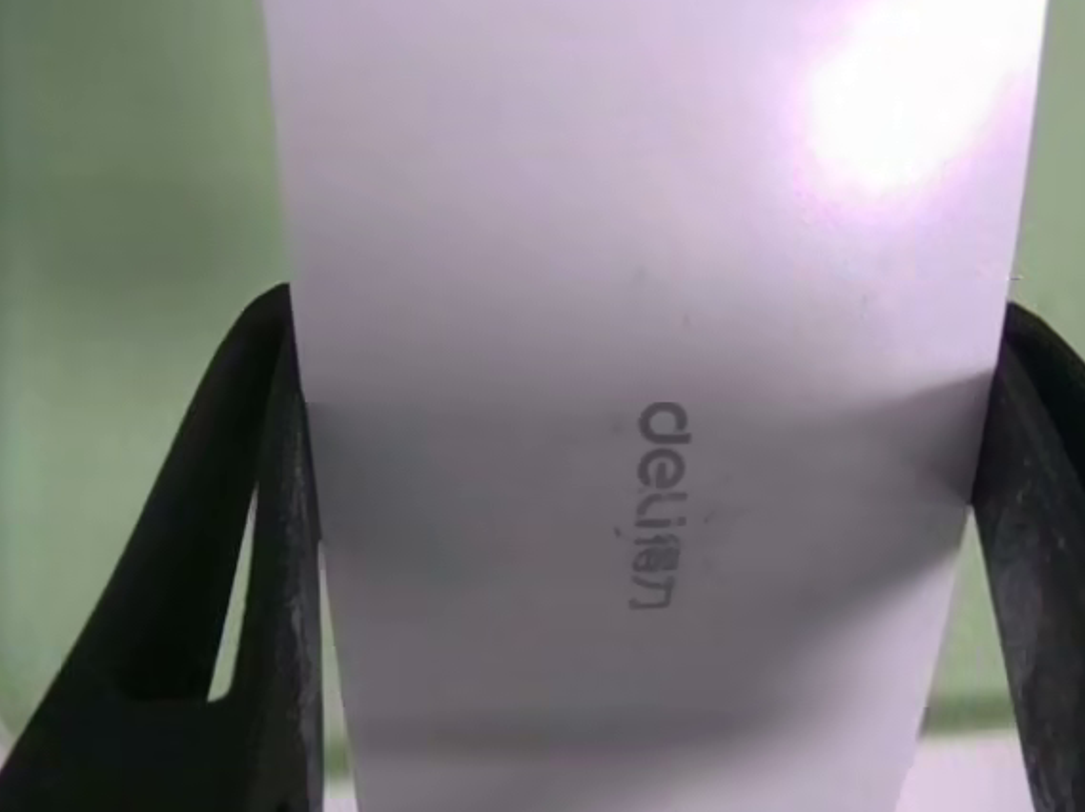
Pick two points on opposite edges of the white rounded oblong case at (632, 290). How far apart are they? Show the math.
Physical size ≈ 6.9 cm
Edges: (292, 290), (1009, 290)
Size in pixels = 1009 - 292 = 717 px
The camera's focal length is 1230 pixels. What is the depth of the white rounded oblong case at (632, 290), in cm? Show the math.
Distance = focal length · physical size / size in pixels = 1230 · 6.9 / 717 = 11.8 cm
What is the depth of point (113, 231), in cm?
28.2
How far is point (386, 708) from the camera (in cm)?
14.0
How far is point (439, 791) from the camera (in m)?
0.146
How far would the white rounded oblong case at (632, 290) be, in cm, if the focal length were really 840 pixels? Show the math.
Distance = focal length · physical size / size in pixels = 840 · 6.9 / 717 = 8.1 cm
